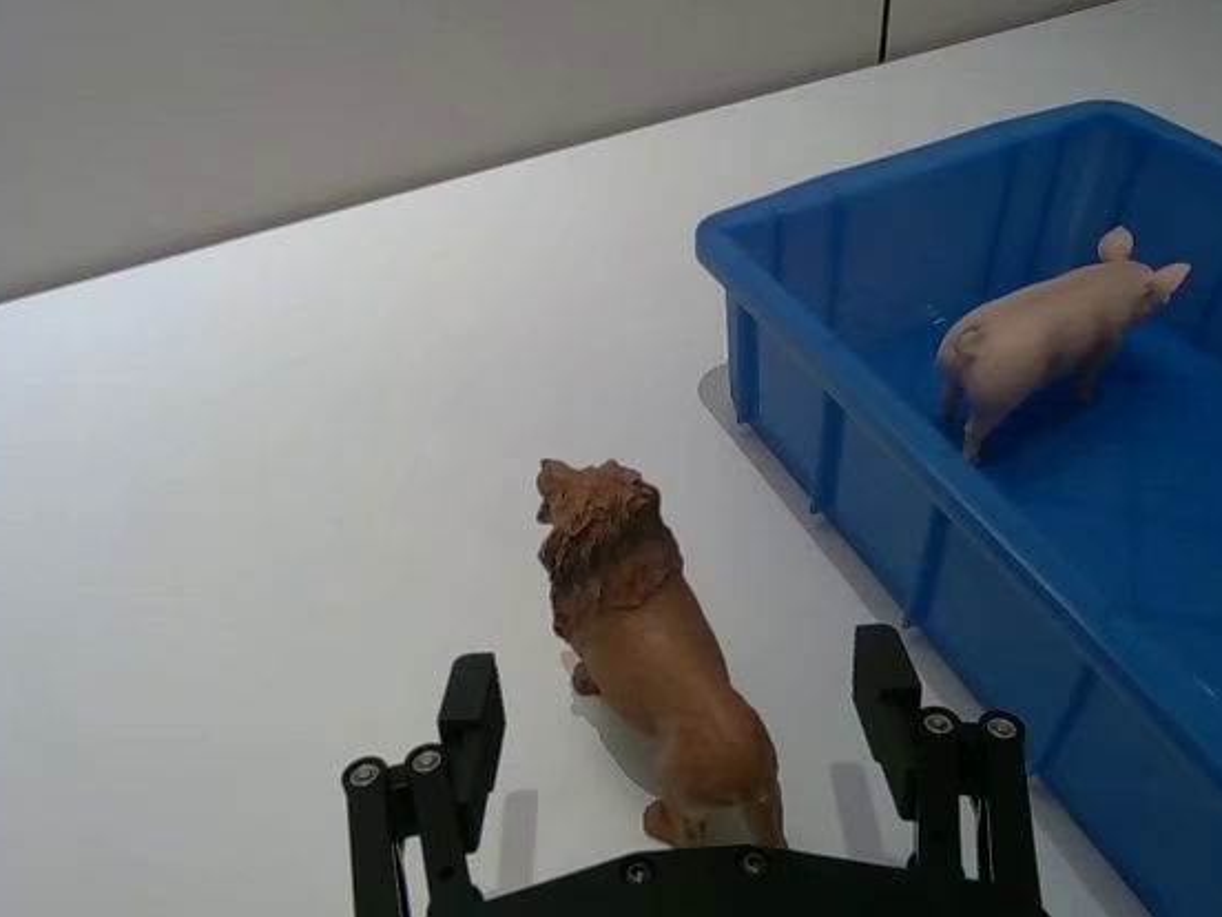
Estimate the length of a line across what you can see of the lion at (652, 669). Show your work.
Physical span ≈ 7.7 cm
Endpoints: (558, 462), (715, 809)
Apparent span = √((715 - 558)² + (809 - 462)²) = 381 px
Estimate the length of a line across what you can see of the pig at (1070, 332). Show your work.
Physical span ≈ 8.5 cm
Endpoints: (942, 407), (1187, 265)
Apparent span = √((1187 - 942)² + (407 - 265)²) = 283 px
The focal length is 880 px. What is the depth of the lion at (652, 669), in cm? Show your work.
Depth = focal length × physical span / apparent span = 880 × 7.7 / 381 = 17.8 cm
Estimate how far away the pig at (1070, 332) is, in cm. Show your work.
Depth = focal length × physical span / apparent span = 880 × 8.5 / 283 = 26.4 cm
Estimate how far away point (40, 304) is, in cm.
37.9
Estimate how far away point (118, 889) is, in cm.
19.7
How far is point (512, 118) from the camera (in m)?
0.46
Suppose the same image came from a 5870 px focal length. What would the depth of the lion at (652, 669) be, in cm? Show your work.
Depth = focal length × physical span / apparent span = 5870 × 7.7 / 381 = 118.6 cm
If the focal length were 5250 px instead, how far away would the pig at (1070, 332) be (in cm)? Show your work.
Depth = focal length × physical span / apparent span = 5250 × 8.5 / 283 = 157.7 cm
